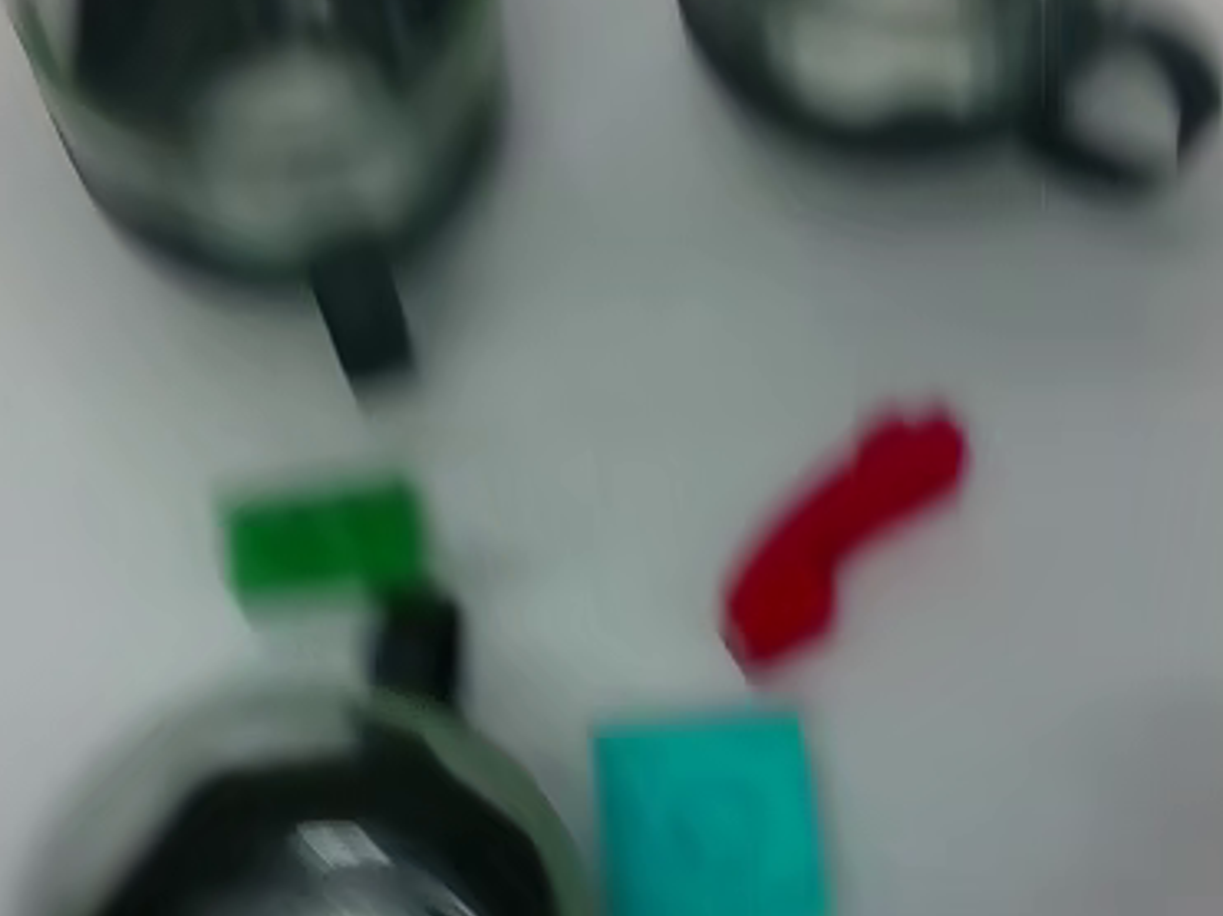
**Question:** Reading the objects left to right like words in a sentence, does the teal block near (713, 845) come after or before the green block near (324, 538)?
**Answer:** after

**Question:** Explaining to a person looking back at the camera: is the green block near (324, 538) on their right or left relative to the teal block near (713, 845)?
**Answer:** right

